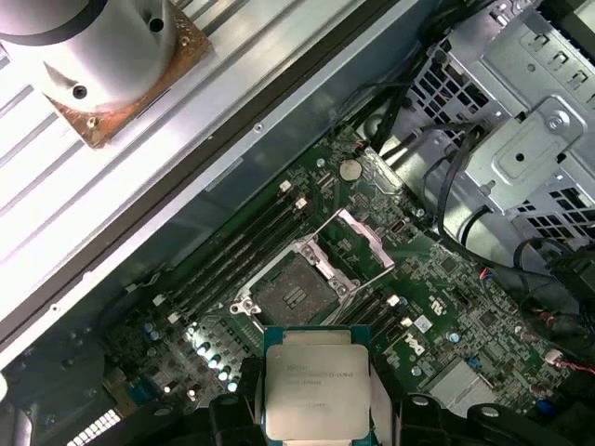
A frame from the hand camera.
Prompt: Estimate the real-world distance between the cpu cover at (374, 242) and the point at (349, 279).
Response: The 3D distance between the cpu cover at (374, 242) and the point at (349, 279) comes to 62 mm.

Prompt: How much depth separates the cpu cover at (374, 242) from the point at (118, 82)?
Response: The front-to-back separation from the cpu cover at (374, 242) back to the point at (118, 82) is 47 mm.

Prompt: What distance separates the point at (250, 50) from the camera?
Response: Looking through the camera, the point at (250, 50) is about 367 mm away.

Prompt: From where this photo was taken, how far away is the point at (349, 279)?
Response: From where the picture was taken, the point at (349, 279) is about 330 mm away.

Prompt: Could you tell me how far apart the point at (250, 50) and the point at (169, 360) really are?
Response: Straight-line distance, the point at (250, 50) to the point at (169, 360): 306 mm.

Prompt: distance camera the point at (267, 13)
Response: The distance from the camera to the point at (267, 13) is 370 mm.

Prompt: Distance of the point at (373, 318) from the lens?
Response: In camera coordinates, the point at (373, 318) has a depth of 324 mm.

